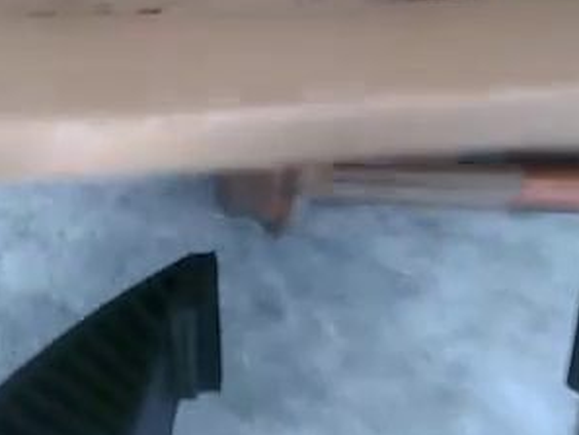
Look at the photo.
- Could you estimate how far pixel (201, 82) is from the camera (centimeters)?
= 7.8
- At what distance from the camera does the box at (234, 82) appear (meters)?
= 0.078
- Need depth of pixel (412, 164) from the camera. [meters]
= 0.142
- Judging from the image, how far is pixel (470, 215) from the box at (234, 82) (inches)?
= 3.3
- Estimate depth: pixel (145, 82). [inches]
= 3.1
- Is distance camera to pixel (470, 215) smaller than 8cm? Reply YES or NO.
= NO.
